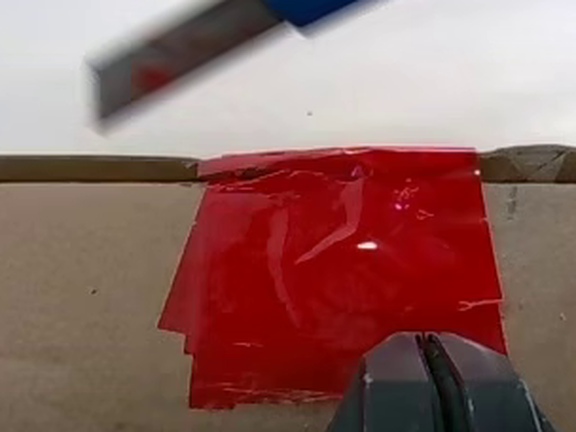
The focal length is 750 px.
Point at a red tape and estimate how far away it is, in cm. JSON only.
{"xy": [321, 254], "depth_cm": 11.7}
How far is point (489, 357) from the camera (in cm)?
8.8
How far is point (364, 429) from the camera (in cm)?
6.8
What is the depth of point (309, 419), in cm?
9.8
